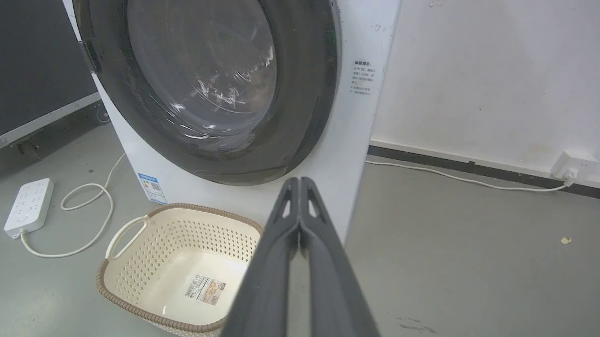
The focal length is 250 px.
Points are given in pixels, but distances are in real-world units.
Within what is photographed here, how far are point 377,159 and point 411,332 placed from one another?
63.1cm

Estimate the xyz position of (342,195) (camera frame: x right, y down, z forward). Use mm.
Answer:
(83, 53, 495)

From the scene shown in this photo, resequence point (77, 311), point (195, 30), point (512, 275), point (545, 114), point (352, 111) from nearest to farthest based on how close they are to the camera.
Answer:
1. point (352, 111)
2. point (195, 30)
3. point (77, 311)
4. point (512, 275)
5. point (545, 114)

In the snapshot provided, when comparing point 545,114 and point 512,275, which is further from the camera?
point 545,114

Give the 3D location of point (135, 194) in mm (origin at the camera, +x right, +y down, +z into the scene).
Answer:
(-562, 89, 818)

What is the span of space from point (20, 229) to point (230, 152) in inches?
29.70

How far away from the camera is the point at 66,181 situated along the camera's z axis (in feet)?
2.853

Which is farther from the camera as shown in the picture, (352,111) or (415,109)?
(415,109)

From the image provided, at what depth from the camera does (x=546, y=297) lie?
0.579 m

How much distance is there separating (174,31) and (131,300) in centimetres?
55.3

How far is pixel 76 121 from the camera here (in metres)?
1.218

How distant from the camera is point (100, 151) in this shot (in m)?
1.028

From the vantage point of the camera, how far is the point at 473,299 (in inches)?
22.81

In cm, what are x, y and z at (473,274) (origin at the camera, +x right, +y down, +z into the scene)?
(44.3, 27.0, 63.0)

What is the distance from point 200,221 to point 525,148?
1.063 meters

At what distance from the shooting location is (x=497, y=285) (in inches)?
23.87

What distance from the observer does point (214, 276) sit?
0.597 metres

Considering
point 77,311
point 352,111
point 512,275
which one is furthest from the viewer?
point 512,275

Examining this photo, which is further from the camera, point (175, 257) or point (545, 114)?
point (545, 114)

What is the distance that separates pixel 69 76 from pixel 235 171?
1050 mm

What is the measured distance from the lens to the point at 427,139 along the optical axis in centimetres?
92.8

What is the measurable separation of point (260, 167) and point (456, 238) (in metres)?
0.623

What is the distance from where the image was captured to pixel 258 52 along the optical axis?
40.9 cm
